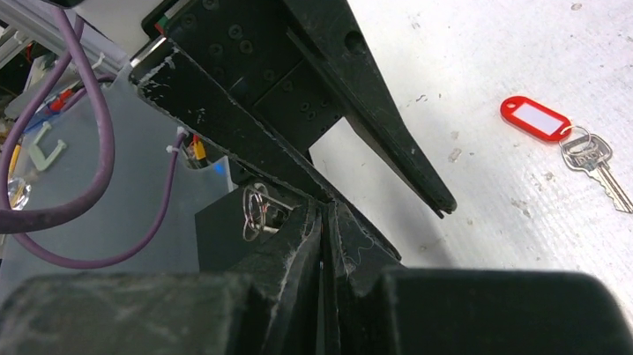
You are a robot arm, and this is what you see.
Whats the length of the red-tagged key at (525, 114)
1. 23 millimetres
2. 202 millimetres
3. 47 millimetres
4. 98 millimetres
3.
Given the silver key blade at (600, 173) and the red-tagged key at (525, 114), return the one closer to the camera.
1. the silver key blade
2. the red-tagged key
1.
